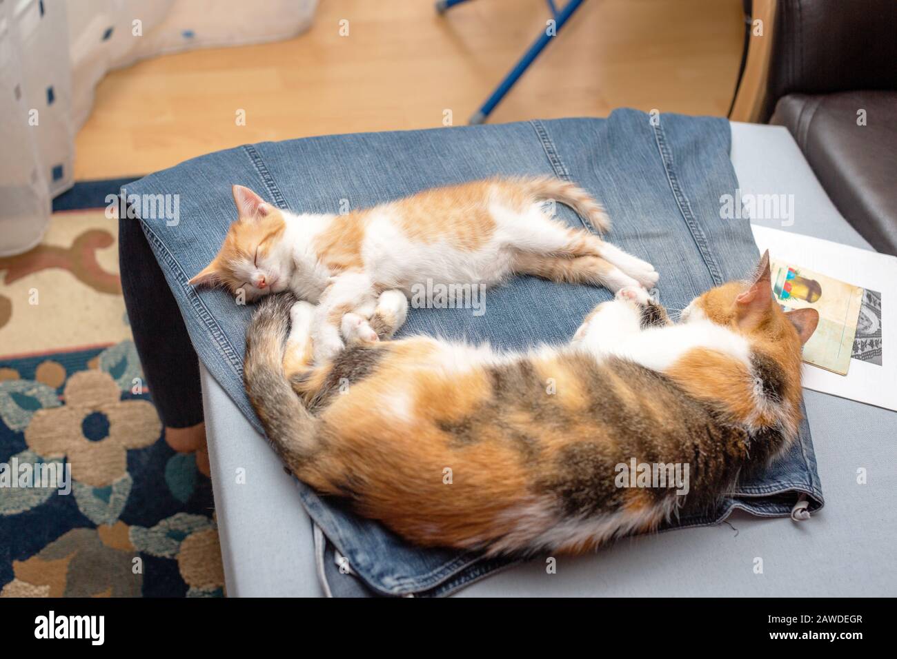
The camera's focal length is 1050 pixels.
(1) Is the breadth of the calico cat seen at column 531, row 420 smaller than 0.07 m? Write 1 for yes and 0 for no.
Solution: 0
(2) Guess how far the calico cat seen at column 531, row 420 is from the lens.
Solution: 73.4 cm.
